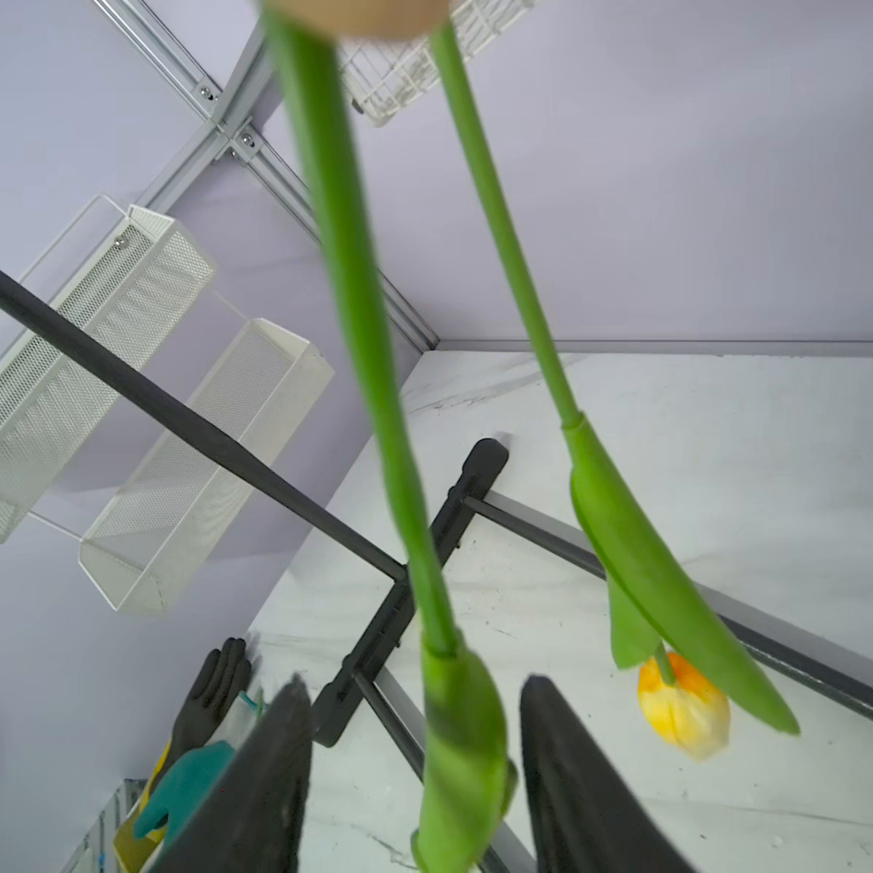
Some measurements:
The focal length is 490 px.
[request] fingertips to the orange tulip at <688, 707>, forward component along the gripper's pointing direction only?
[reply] 59 millimetres
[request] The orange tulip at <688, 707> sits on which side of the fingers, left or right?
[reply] right
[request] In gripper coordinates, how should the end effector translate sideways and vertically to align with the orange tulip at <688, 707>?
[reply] right: 104 millimetres; down: 83 millimetres
